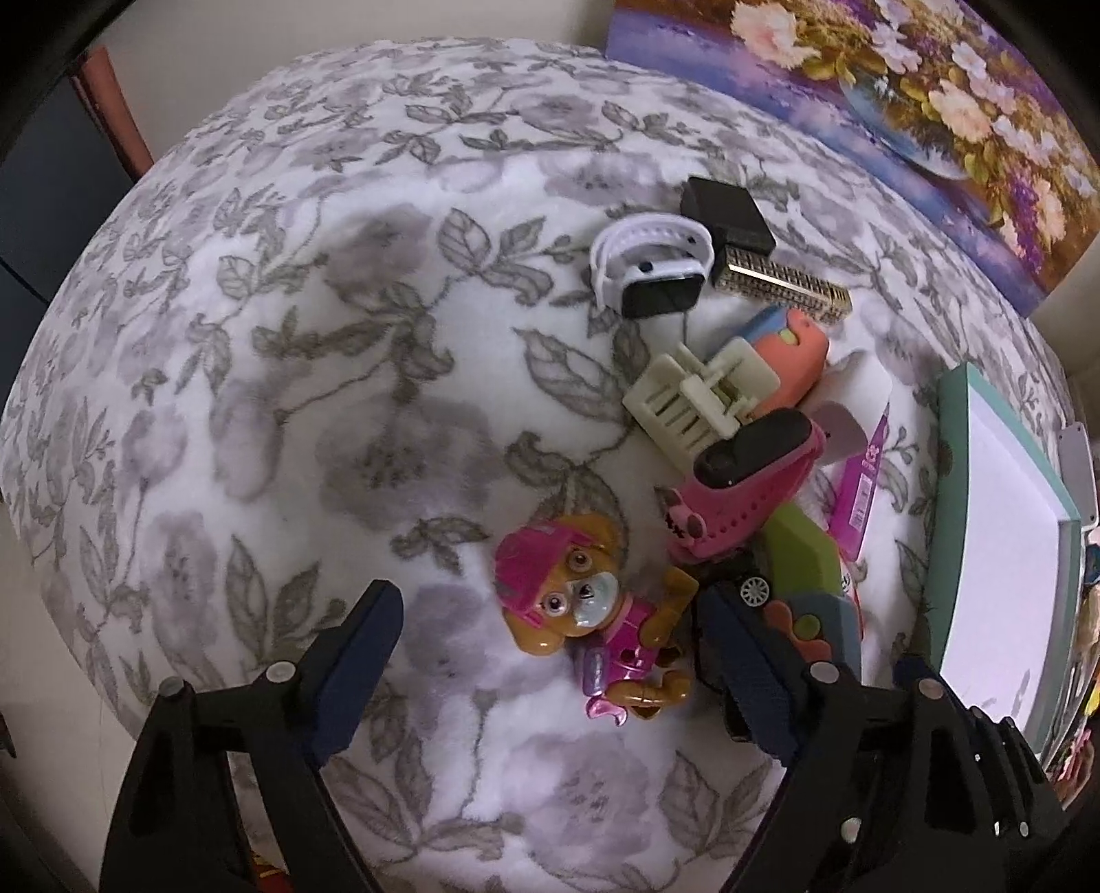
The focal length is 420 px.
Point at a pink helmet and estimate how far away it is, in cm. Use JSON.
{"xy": [529, 553], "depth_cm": 11.8}
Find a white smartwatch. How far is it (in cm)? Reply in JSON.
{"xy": [636, 286], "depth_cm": 14.9}
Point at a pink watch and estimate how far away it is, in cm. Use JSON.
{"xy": [742, 475], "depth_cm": 11.3}
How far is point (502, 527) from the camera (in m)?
0.149
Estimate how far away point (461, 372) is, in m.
0.164
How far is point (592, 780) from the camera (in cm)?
12.6
